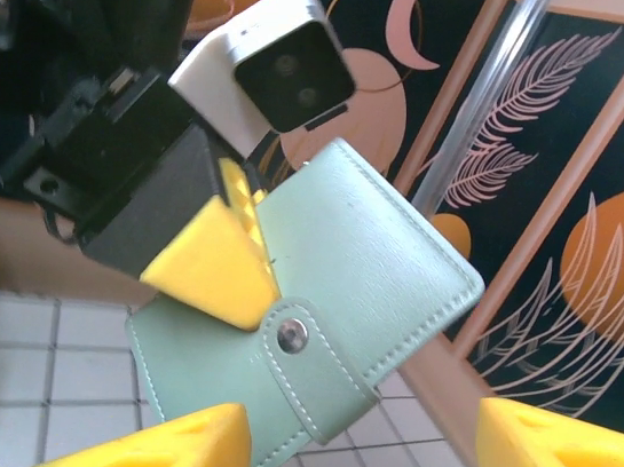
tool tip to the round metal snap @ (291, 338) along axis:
4 centimetres
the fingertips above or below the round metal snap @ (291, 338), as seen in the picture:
below
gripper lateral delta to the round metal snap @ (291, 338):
left 2 centimetres
